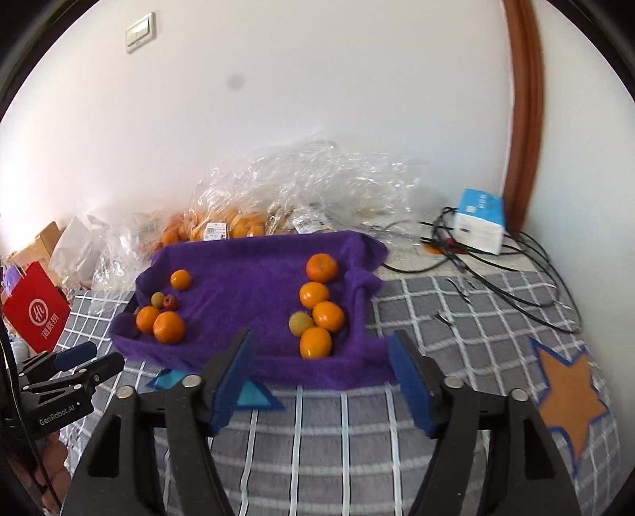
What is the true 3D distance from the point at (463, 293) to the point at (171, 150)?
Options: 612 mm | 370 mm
612 mm

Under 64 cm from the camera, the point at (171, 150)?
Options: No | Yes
Yes

